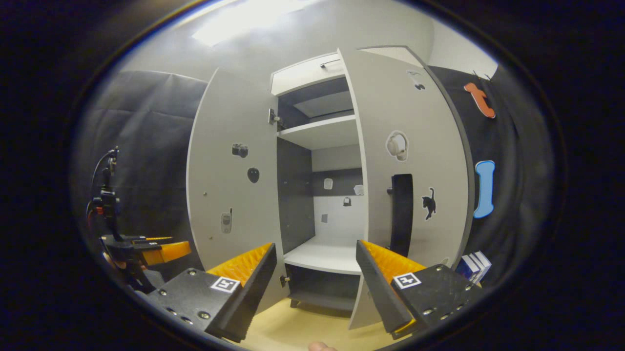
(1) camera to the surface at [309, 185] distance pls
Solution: 679 mm
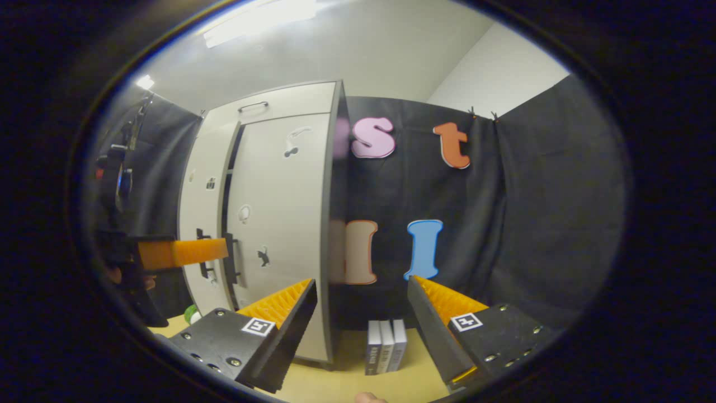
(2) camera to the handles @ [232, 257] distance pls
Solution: 347 mm
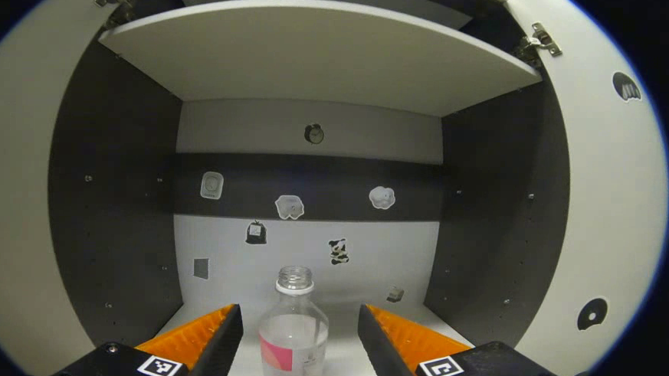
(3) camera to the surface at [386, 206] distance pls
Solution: 419 mm
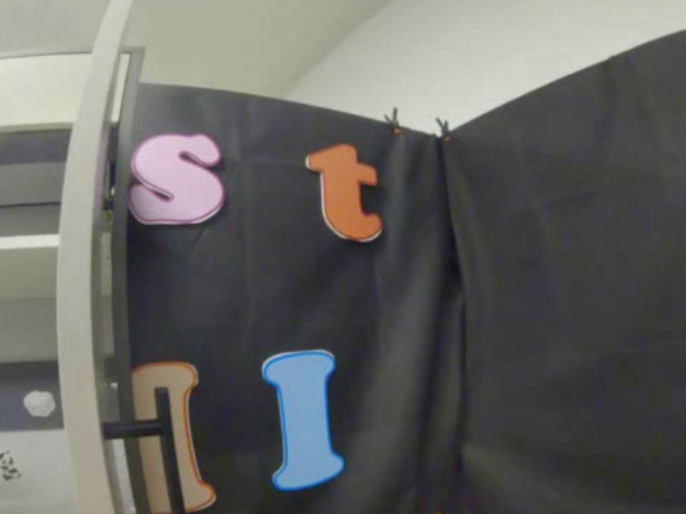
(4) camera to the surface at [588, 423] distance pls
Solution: 692 mm
